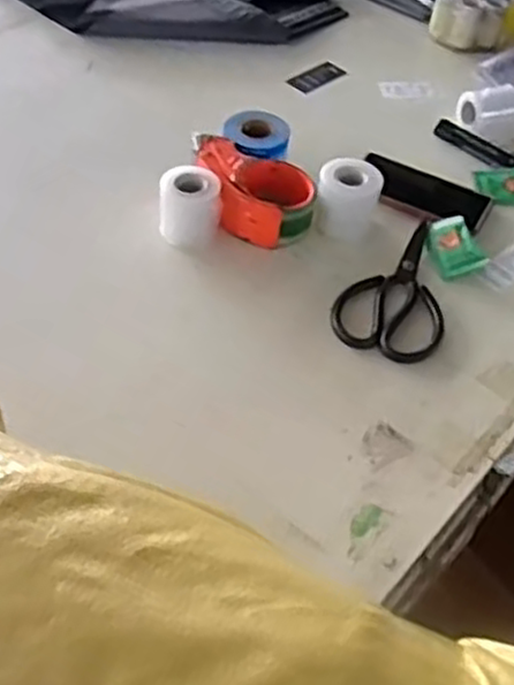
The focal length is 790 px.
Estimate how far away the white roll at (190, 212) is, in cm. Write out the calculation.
Endpoints: (190, 164), (190, 249)
True size ≈ 9.0 cm
Size in the image = 249 − 164 = 85 px
Depth = focal length × true size / size in the image = 790 × 9.0 / 85 = 83.6 cm
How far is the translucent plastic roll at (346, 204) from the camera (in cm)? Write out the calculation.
Endpoints: (350, 158), (350, 241)
True size ≈ 9.3 cm
Size in the image = 241 − 158 = 83 px
Depth = focal length × true size / size in the image = 790 × 9.3 / 83 = 88.5 cm
